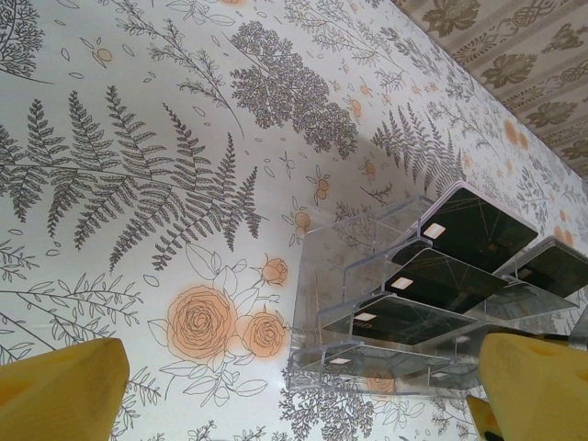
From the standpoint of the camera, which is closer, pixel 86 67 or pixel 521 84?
pixel 86 67

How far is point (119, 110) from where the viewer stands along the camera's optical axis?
7.80 inches

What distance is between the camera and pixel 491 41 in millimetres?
478

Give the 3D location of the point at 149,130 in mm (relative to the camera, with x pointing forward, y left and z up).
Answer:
(205, 85, 52)

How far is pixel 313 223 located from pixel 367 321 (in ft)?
0.273

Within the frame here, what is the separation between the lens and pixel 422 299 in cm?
21.2

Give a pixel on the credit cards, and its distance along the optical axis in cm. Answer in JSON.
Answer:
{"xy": [478, 230], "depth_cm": 19.8}

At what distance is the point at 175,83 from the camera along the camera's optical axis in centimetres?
22.2

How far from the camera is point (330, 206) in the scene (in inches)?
10.85

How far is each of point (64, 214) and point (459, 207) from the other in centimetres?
19.6

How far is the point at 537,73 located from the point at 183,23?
0.520 meters

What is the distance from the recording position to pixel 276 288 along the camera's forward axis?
23.1 centimetres

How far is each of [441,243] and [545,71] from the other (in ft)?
1.565

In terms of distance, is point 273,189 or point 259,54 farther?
point 259,54

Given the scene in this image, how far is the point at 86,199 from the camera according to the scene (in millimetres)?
178

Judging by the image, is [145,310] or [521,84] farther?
[521,84]

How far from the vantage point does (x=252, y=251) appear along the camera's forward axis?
227 mm

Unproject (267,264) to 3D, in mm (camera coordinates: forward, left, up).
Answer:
(231, 19, -28)
